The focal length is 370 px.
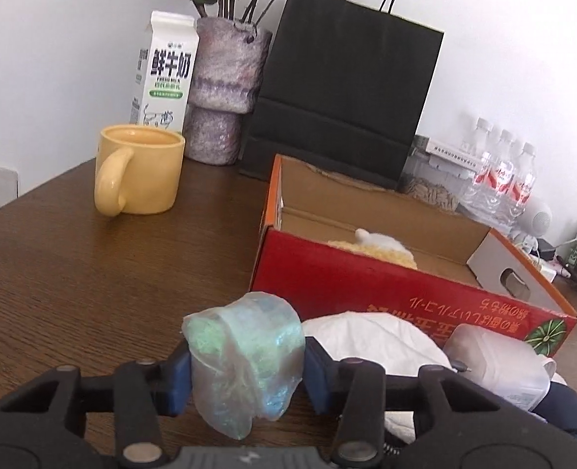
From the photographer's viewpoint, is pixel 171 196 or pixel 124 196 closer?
pixel 124 196

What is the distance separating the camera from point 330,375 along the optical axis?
0.105 metres

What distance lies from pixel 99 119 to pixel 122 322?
0.604m

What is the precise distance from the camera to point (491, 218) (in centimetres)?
59.7

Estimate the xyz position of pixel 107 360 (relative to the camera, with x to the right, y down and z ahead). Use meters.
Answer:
(-0.105, 0.074, 0.188)

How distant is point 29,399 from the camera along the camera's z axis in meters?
0.070

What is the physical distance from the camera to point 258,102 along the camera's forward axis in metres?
0.550

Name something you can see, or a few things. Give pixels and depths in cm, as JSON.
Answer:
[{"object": "table", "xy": [8, 271], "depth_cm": 22.0}]

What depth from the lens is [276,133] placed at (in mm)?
568

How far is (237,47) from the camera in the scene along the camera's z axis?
0.505m

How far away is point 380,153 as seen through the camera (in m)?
0.571

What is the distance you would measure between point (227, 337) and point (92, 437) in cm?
9.7

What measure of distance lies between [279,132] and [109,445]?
0.507 meters

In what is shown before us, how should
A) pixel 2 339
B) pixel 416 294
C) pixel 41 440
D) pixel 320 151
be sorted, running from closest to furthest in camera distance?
pixel 41 440 → pixel 2 339 → pixel 416 294 → pixel 320 151

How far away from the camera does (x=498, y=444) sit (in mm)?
55

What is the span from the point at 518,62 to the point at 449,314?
2.074 feet

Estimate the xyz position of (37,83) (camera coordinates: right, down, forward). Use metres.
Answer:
(-0.545, -0.349, 0.627)

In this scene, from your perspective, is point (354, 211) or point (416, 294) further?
point (354, 211)
